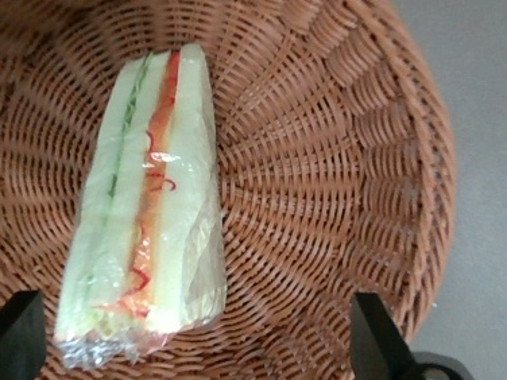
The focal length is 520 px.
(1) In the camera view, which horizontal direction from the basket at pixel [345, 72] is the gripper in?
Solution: left
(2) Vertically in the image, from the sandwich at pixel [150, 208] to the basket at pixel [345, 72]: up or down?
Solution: up
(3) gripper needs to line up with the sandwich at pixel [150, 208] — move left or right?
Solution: left
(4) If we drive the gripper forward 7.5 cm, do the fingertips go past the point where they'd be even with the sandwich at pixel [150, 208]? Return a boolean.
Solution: true
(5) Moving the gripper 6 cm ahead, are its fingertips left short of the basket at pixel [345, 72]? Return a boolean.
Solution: true
